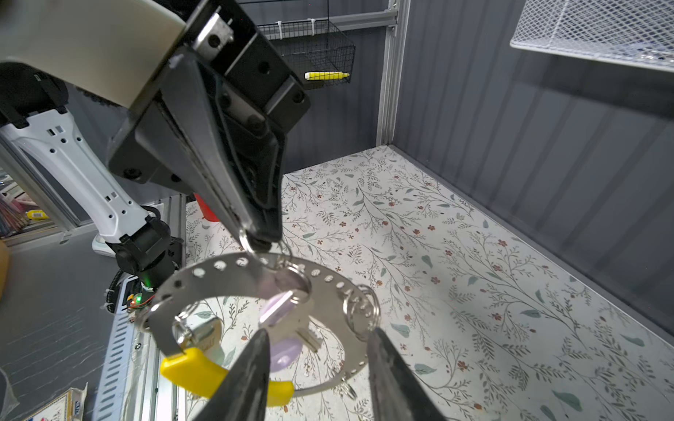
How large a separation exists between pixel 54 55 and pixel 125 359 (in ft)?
1.622

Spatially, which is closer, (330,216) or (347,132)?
(330,216)

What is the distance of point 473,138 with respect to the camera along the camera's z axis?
2.171ft

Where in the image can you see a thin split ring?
(248, 246)

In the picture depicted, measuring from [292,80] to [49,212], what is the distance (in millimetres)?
843

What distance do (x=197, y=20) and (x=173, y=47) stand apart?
0.057 ft

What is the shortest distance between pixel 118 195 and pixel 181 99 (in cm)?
40.7

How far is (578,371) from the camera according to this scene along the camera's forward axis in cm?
39.8

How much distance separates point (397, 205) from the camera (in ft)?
2.223

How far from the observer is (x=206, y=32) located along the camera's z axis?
112 mm

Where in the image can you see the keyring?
(225, 269)

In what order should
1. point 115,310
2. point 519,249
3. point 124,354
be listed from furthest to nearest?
point 519,249 > point 115,310 > point 124,354

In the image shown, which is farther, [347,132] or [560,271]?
[347,132]

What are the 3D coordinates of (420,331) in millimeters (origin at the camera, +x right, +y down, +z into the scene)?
(140, 193, 436)

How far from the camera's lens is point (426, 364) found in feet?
1.314

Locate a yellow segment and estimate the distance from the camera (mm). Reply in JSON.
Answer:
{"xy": [194, 367], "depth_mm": 104}

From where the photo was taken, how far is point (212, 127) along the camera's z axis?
94mm

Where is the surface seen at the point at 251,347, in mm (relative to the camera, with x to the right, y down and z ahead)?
(-28, 42, 80)

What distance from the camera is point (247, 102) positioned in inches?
4.95

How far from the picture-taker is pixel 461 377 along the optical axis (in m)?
0.389
